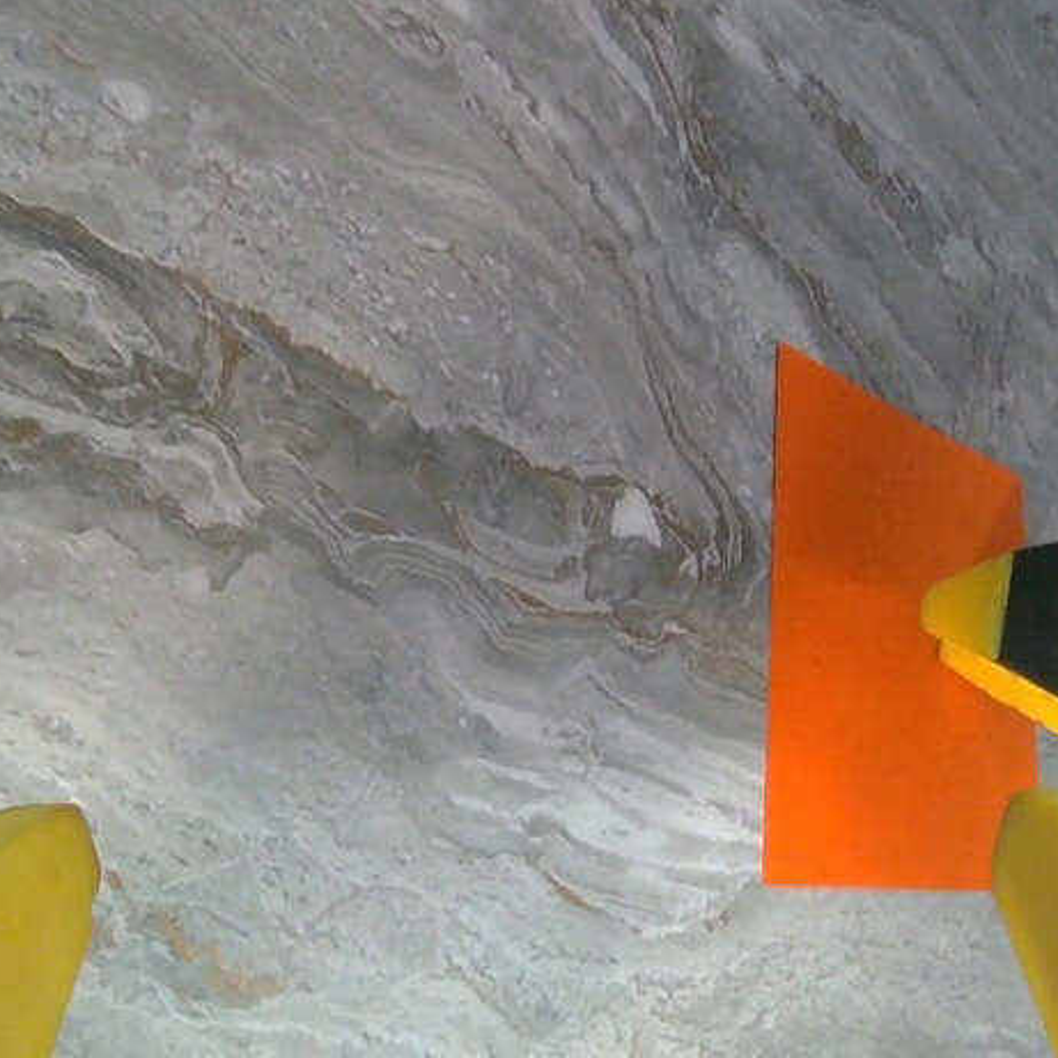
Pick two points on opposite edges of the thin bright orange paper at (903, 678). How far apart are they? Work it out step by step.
Real size ≈ 19.5 cm
Endpoints: (897, 887), (911, 419)
Size in the image = sqrt((911 - 897)^2 + (887 - 419)^2) = 468 px
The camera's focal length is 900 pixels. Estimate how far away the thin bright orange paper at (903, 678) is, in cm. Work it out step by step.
Depth = focal length * real size / size in the image = 900 * 19.5 / 468 = 37.5 cm
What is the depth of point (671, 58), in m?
0.342
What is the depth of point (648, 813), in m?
0.269
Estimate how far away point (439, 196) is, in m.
0.262
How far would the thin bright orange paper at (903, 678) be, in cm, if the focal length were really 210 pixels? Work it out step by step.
Depth = focal length * real size / size in the image = 210 * 19.5 / 468 = 8.8 cm
